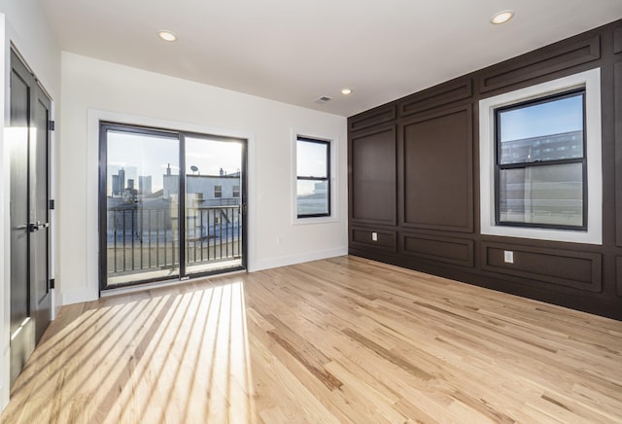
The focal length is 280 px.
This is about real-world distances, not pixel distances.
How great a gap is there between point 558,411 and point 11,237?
317 cm

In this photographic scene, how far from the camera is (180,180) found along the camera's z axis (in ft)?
12.1

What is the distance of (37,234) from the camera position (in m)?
2.20

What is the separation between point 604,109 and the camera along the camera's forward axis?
2.60 m

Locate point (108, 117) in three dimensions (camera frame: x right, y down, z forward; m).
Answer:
(-2.27, -1.06, 3.17)

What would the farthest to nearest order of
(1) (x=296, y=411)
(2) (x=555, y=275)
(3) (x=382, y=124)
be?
(3) (x=382, y=124)
(2) (x=555, y=275)
(1) (x=296, y=411)

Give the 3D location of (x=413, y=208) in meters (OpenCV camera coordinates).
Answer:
(1.57, -0.05, 4.33)

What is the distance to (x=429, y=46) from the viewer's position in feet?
9.58

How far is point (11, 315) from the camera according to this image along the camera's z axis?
1660 millimetres

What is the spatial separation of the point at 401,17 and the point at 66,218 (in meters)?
3.85

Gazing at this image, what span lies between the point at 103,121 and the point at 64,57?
0.69m

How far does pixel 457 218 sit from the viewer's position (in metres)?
3.78

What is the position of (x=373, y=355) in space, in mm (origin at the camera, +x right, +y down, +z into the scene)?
(443, 1014, 1997)

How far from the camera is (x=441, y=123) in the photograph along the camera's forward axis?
3.91m

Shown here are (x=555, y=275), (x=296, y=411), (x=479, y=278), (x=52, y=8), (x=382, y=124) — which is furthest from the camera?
(x=382, y=124)

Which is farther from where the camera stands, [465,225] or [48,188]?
[465,225]

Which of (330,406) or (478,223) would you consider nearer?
(330,406)

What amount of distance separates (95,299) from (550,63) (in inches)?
214

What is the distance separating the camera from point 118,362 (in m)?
1.92

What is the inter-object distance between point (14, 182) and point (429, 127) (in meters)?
4.35

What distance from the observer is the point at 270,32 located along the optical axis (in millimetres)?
2656

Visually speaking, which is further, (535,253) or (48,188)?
(535,253)

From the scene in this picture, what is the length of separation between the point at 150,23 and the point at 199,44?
45cm
